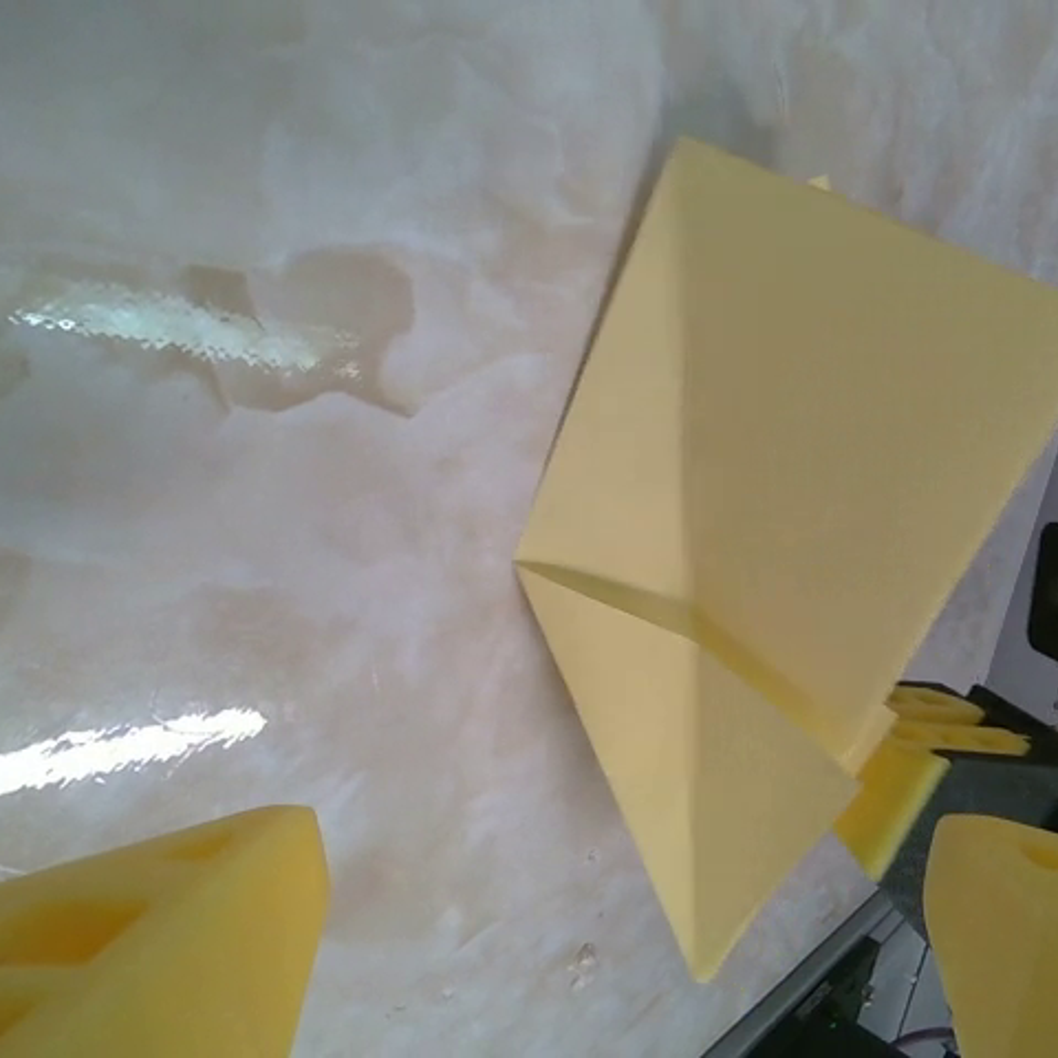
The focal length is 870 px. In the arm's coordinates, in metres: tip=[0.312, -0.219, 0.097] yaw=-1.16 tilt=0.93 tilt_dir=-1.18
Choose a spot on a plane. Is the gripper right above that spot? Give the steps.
Plane: pixel (810, 486)
Where the gripper would land: (214, 608)
Gap right in the image ≈ 0.092 m
Gap up in the image ≈ 0.005 m
Image right, in the arm's axes = (cos(yaw), sin(yaw)) = (cos(-1.16), sin(-1.16)) = (0.399, -0.917)
Image up, in the arm's axes = (-sin(yaw), cos(yaw)) = (0.917, 0.399)
Move = gap right · image right + gap up · image up = 0.092 · (0.399, -0.917) + 0.005 · (0.917, 0.399) = (0.041, -0.082) m
New position = tip + move = (0.312, -0.219) + (0.041, -0.082) = (0.353, -0.301) m
Distance to move = √(0.041² + (-0.082)²) = 0.092 m
Lined up (within 0.02 m)? 0.092 ≥ 0.02, so no
